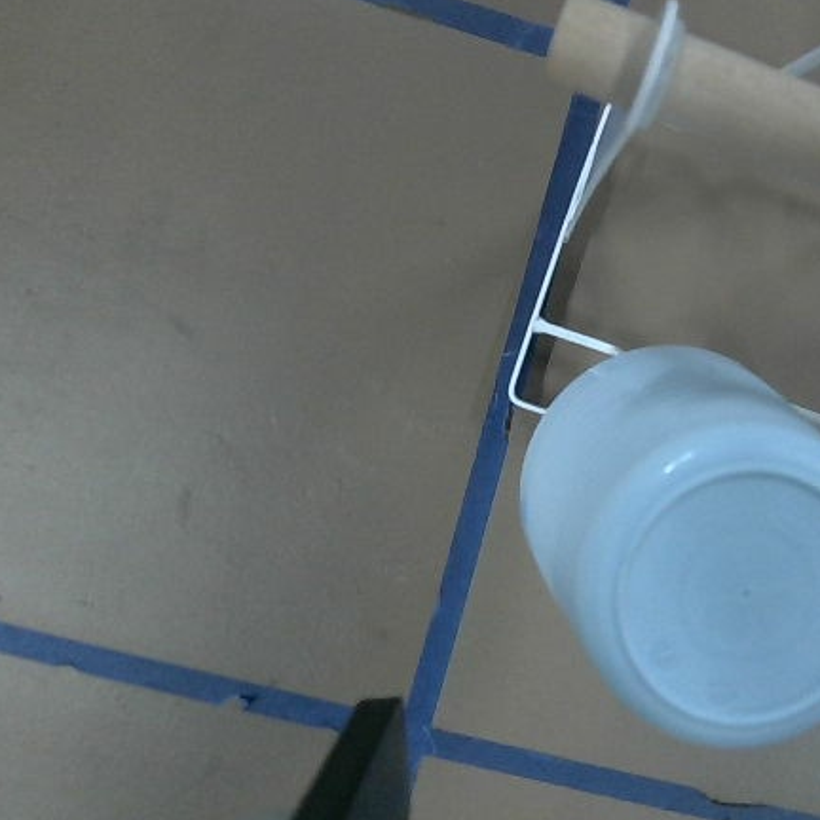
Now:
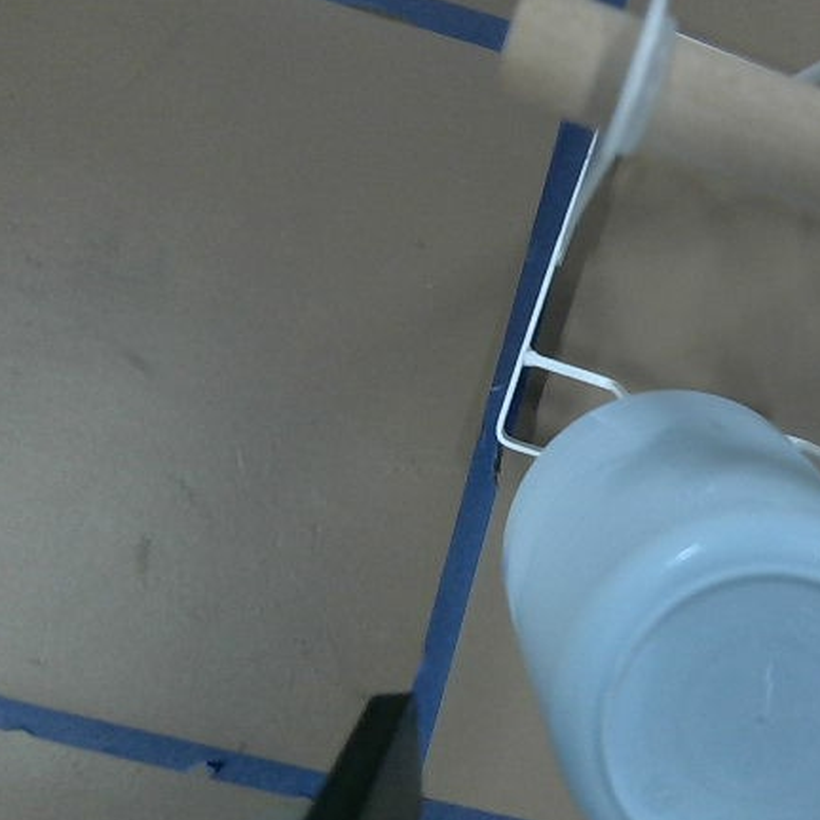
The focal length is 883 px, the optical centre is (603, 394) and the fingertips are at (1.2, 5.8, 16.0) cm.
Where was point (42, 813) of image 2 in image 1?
[87, 742]
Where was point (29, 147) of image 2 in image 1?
[82, 130]
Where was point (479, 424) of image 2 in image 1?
[492, 386]
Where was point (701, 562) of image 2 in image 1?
[697, 463]
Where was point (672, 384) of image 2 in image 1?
[669, 342]
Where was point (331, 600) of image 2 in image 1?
[355, 547]
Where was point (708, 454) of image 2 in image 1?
[701, 387]
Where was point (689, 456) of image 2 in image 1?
[685, 388]
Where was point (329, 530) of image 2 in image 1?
[354, 483]
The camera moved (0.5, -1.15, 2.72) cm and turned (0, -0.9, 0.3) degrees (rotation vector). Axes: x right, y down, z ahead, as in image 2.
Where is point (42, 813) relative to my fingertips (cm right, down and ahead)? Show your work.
Match in image 1: (87, 742)
Lens distortion: small
With the camera's turn undone = (87, 742) rotated by (0, 0.9, -0.3) degrees = (107, 742)
Disparity in y = 742 − 813 = -71 px
Pixels from centre = 742 − 394 = 348 px
Depth = (focal length × move down − pixels from centre × move ahead) ÷ disparity = (883 × (-1.15) − 348 × 2.72) ÷ (-71) = (-1015.45 − 946.56) ÷ (-71) = -1962.01 ÷ (-71) = 27.6 cm
Right of the camera ≈ -17.7 cm
Down from the camera ≈ 13.3 cm
From the fingertips = (right, down, depth) − fingertips = (-17.7, 13.3, 27.6) − (1.2, 5.8, 16.0) = (-18.9, 7.5, 11.6) cm
Would the fingertips close on that exact spot? no
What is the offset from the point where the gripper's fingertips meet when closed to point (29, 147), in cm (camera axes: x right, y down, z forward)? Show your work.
Match in image 1: (82, 130)
Lens distortion: small
With the camera's turn undone = (82, 130) rotated by (0, 0.9, -0.3) degrees = (99, 135)
Disparity in x = 99 − 29 = 70 px
Pixels from centre = 99 − 603 = -504 px
Depth = (focal length × move right − pixels from centre × move ahead) ÷ disparity = (883 × 0.5 − (-504) × 2.72) ÷ 70 = (441.5 − (-1370.88)) ÷ 70 = 1812.38 ÷ 70 = 25.9 cm
Right of the camera = (x − centre x) × depth ÷ focal length = (29 − 603) × 25.9 ÷ 883 = -16.8 cm
Down from the camera = (y − centre y) × depth ÷ focal length = (147 − 394) × 25.9 ÷ 883 = -7.2 cm
From the fingertips = (right, down, depth) − fingertips = (-16.8, -7.2, 25.9) − (1.2, 5.8, 16.0) = (-18.0, -13.0, 9.9) cm
Would the fingertips close on that exact spot? no
